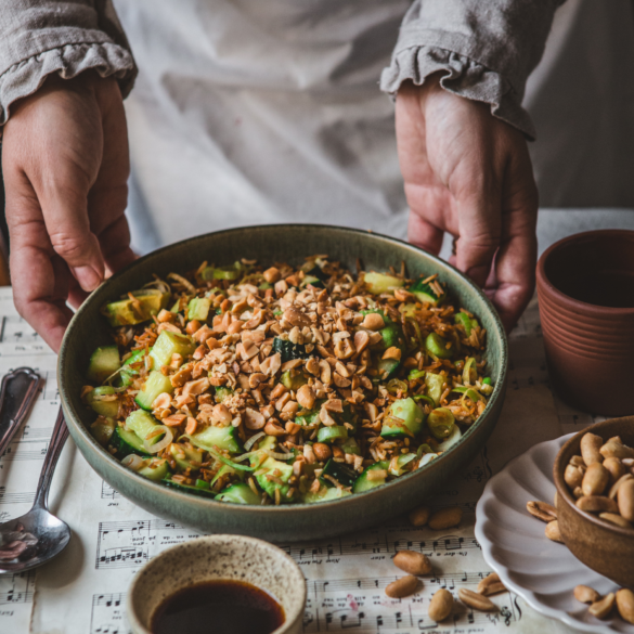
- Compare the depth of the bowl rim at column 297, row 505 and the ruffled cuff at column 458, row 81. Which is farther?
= ruffled cuff
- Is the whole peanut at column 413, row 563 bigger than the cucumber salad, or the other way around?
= cucumber salad
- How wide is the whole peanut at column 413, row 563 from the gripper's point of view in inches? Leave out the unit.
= 0.5
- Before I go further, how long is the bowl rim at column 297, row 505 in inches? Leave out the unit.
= 8.9
